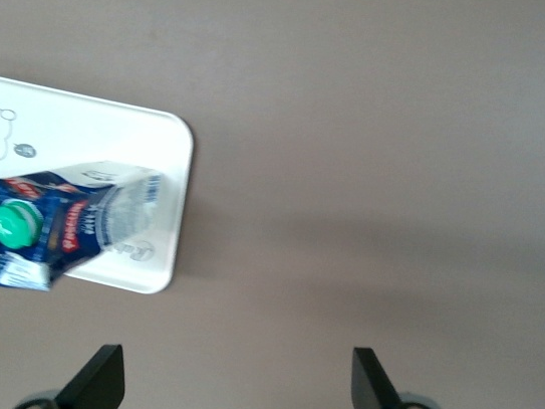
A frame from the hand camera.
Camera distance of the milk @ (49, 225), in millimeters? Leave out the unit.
275
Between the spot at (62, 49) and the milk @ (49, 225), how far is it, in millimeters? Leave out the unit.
264
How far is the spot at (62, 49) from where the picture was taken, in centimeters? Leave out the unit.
44.0
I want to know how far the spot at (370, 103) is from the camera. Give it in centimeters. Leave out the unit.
42.3
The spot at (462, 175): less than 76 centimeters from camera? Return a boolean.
True
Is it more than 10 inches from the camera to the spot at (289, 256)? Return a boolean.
True
